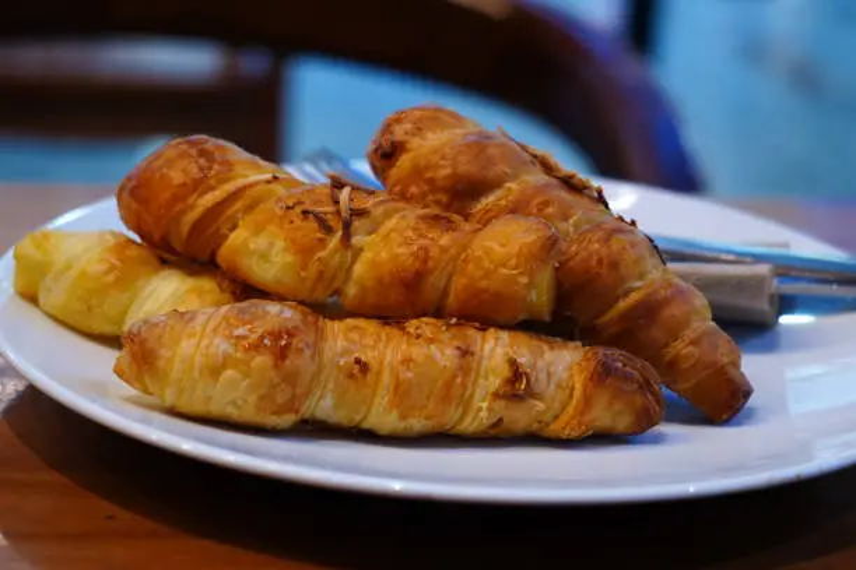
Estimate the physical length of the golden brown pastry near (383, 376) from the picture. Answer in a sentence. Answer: Lengthwise, the golden brown pastry near (383, 376) comes in at around 13.5 cm.
